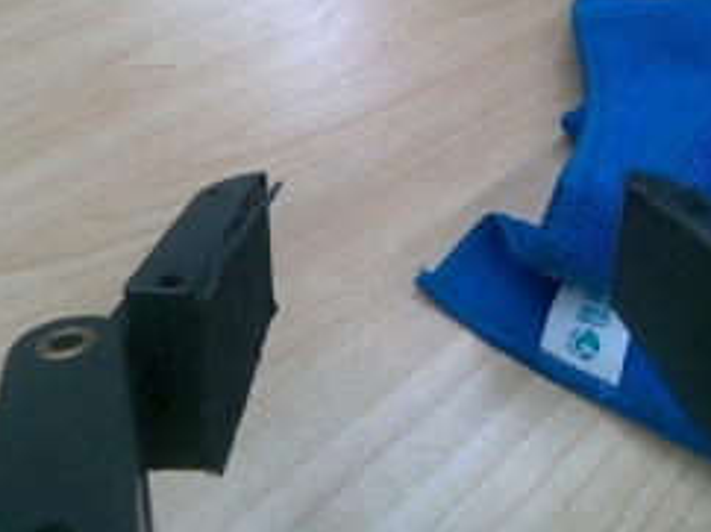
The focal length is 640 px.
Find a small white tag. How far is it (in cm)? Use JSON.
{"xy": [586, 336], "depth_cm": 16.2}
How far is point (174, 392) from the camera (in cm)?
7.1
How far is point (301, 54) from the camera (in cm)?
25.2
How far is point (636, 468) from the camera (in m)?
0.150
